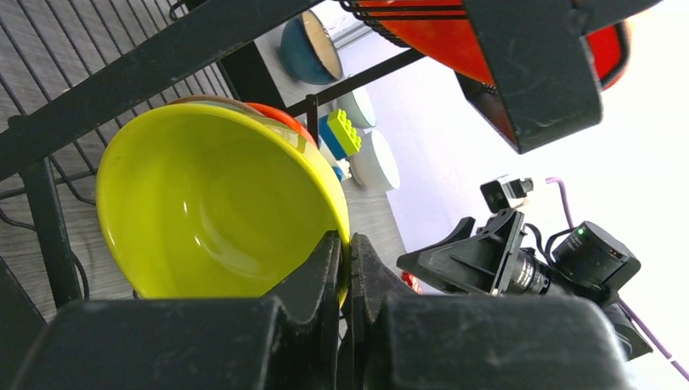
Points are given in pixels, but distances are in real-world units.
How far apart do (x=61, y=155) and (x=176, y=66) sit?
0.609ft

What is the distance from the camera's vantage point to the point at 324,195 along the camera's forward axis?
0.129 m

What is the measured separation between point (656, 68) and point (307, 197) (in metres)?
0.827

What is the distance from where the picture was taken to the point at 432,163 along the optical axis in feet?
2.767

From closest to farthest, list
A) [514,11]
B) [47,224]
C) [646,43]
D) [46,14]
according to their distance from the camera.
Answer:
[514,11] → [47,224] → [46,14] → [646,43]

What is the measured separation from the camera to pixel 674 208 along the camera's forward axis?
0.665 metres

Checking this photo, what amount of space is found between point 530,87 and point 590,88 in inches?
0.44

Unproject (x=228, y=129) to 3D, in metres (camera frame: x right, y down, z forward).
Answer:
(-0.052, -0.029, 0.165)

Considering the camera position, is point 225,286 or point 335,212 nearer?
point 335,212

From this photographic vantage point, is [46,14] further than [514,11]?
Yes

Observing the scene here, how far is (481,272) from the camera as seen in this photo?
379 millimetres

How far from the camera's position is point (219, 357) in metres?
0.031

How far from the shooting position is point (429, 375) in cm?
3.0

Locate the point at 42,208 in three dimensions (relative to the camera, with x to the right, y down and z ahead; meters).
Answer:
(-0.099, 0.004, 0.121)

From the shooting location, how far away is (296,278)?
9.3cm

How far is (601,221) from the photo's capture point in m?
0.711

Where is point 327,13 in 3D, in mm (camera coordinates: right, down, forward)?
(-37, -406, 818)

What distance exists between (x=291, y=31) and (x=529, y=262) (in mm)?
450

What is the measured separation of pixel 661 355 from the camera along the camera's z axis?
0.435m

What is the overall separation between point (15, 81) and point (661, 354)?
0.672 meters

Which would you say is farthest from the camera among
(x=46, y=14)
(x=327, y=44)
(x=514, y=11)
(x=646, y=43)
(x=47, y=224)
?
(x=646, y=43)

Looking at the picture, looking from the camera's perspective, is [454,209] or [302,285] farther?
[454,209]
